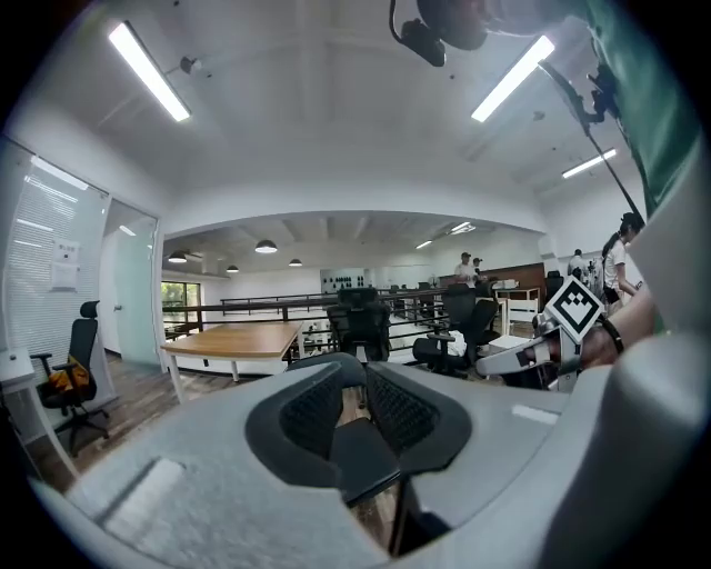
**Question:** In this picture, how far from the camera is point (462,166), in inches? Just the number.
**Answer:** 97.7

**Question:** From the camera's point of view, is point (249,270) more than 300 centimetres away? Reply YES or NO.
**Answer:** YES

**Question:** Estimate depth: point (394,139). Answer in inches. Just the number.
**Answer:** 90.3

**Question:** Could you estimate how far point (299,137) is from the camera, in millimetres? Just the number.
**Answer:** 2103

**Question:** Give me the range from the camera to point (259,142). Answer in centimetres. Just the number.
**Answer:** 202.0

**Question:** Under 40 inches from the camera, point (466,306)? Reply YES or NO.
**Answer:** NO

